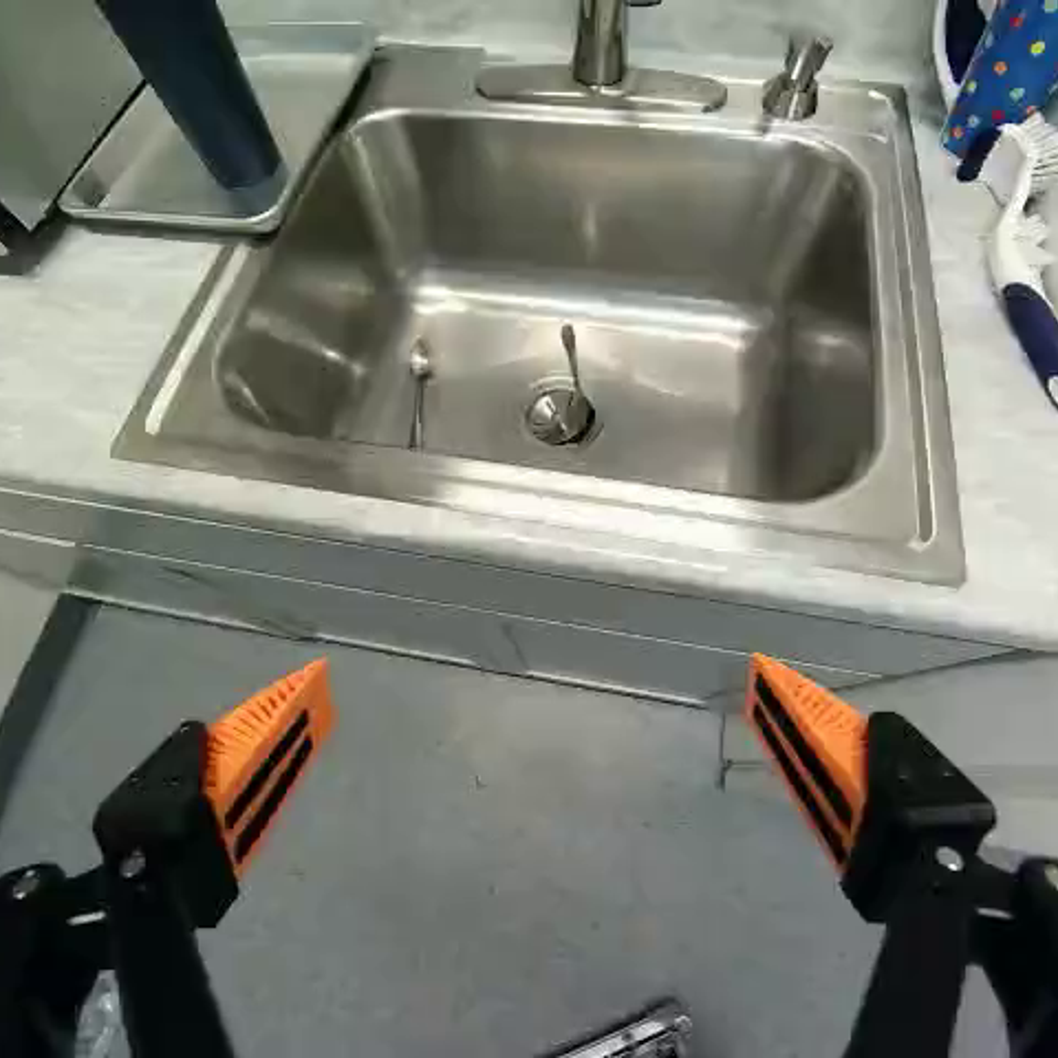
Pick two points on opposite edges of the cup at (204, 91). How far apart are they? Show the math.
Physical size ≈ 7.7 cm
Endpoints: (170, 114), (242, 67)
Size in pixels = sqrt((242 - 170)^2 + (114 - 67)^2) = 86 px
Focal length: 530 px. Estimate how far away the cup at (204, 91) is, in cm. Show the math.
Distance from the camera = focal length * physical size / size in pixels = 530 * 7.7 / 86 = 47.5 cm
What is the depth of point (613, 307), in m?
0.705
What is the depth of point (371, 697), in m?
1.219
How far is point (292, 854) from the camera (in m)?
1.110
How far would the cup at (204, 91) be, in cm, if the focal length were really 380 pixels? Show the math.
Distance from the camera = focal length * physical size / size in pixels = 380 * 7.7 / 86 = 34.0 cm
